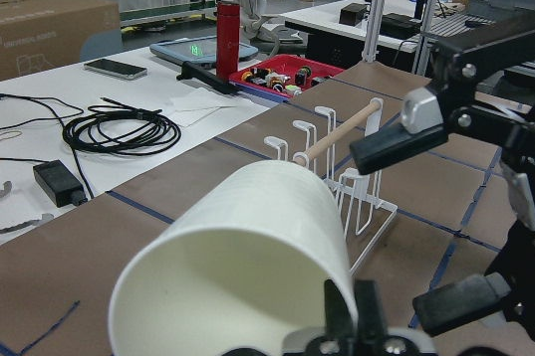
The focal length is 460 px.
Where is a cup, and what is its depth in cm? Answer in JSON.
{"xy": [231, 279], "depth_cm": 20.9}
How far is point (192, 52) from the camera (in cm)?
145.4
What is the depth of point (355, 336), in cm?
12.3
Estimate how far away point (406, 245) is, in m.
0.67
